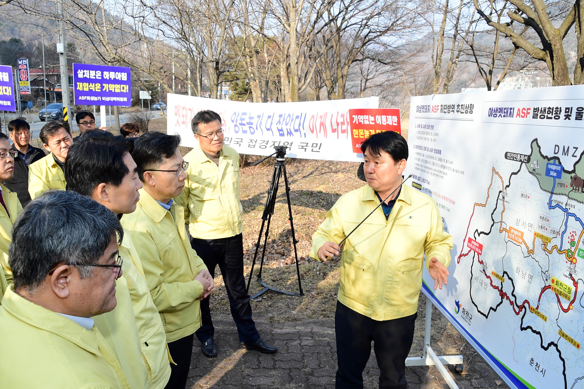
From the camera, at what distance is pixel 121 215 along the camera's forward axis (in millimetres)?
2246

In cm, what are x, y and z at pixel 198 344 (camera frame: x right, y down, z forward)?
(-92, 147, 407)

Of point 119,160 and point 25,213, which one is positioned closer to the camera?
point 25,213

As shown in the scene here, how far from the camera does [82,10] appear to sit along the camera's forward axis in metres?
9.74

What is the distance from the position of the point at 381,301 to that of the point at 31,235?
1.91 metres

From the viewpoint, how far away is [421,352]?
396cm

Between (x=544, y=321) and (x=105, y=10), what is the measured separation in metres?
11.0

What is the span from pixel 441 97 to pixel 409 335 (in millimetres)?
1774

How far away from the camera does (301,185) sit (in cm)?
1062

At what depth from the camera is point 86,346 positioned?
117cm

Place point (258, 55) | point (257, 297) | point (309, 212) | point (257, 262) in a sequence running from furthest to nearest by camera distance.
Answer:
point (258, 55) → point (309, 212) → point (257, 262) → point (257, 297)

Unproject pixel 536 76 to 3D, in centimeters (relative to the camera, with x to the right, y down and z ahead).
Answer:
(1427, -691, 2488)

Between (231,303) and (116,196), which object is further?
(231,303)

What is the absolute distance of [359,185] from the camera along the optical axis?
1055 centimetres

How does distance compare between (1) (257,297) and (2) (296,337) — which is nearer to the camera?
(2) (296,337)

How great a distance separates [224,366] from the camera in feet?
12.0

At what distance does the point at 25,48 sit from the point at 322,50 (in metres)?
60.2

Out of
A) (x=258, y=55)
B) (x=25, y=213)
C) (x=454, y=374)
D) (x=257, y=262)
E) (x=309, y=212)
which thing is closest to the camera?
(x=25, y=213)

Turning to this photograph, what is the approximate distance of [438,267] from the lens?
2.47 metres

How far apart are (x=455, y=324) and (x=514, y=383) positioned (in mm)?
717

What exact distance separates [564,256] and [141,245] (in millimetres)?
2089

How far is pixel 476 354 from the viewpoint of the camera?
12.9 ft

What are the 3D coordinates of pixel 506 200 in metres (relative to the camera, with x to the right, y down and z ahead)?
(1.26, 0.03, 2.50)
